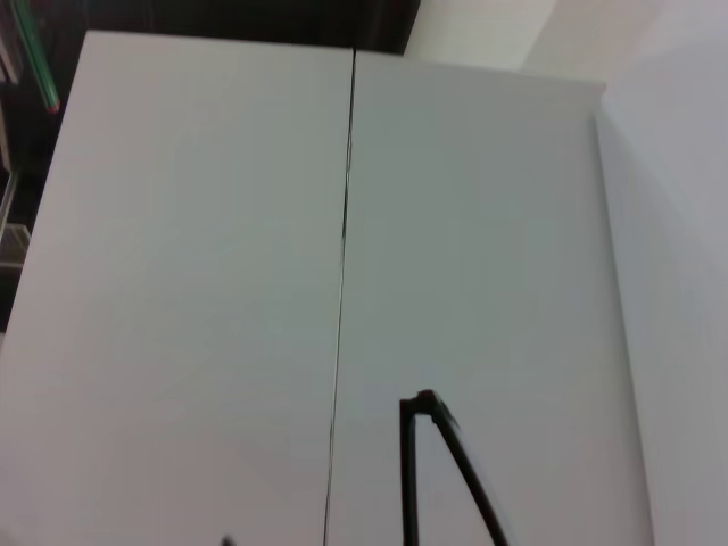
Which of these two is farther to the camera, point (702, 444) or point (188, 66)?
point (188, 66)

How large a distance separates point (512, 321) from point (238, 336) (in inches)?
12.38

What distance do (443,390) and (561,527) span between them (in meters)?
0.184

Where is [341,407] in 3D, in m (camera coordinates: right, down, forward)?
(-0.032, 0.144, 0.744)

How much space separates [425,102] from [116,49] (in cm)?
40.9

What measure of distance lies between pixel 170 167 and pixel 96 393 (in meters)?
0.281

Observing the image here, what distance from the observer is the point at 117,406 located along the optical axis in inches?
28.40

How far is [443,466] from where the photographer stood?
72.4 cm

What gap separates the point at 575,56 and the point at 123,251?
64.5 cm

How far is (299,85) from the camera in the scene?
901 millimetres

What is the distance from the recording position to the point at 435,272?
2.680 feet

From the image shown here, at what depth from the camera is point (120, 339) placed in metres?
0.749

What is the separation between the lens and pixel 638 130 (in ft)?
2.611

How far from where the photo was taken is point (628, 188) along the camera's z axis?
2.647 ft

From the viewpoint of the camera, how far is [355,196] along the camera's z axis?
84.8cm

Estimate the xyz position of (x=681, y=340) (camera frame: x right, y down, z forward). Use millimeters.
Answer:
(310, 66, 695)

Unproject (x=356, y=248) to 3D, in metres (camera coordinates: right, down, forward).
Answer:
(-0.018, -0.031, 0.820)

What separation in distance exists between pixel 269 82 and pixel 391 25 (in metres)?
1.290

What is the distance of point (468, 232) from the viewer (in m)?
0.843
